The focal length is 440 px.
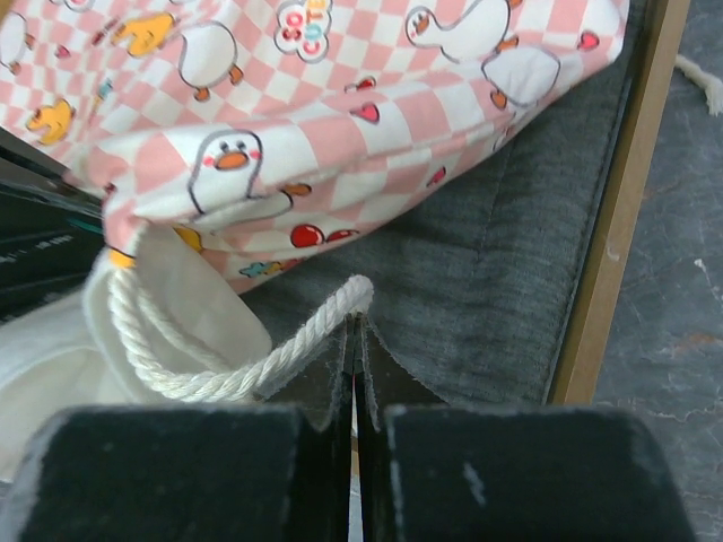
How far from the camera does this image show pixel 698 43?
0.32 m

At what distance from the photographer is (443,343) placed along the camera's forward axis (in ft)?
0.74

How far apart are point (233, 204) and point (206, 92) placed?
0.16m

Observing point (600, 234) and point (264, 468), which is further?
point (600, 234)

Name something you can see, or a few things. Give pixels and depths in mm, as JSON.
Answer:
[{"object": "wooden rail", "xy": [616, 226], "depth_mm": 186}]

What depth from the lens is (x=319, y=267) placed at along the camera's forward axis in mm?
261

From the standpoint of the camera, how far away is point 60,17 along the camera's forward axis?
302 millimetres

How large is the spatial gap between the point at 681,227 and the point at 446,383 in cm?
19.8

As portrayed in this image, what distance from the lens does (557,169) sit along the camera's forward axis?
0.23 metres

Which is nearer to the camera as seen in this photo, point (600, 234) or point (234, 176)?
point (234, 176)

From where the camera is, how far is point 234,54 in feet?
0.81

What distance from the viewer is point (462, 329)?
0.22 m

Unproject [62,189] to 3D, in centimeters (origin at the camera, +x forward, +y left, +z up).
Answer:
(14.2, 9.7, 2.7)

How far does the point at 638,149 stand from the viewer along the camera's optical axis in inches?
7.65

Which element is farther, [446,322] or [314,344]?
[446,322]

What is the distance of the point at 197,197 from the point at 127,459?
9.3cm

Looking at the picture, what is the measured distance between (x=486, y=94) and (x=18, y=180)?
0.16 metres

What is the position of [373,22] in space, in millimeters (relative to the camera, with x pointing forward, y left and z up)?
(253, -8, 144)
